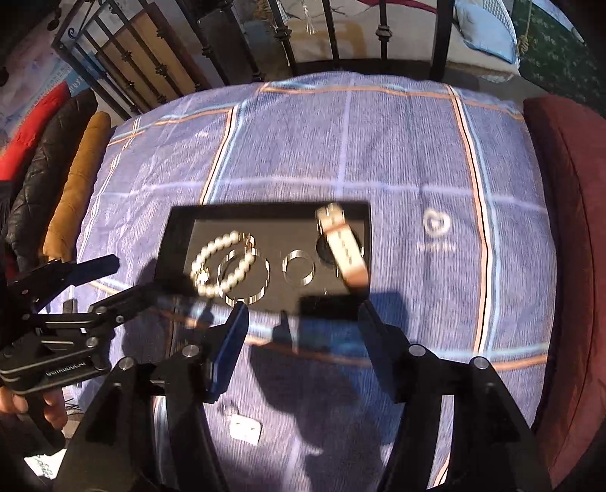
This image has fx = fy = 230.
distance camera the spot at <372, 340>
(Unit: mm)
93 millimeters
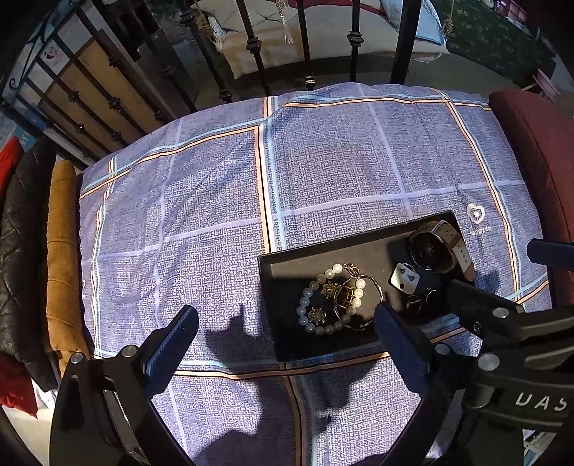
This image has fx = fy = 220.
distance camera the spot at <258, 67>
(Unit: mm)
410 millimeters
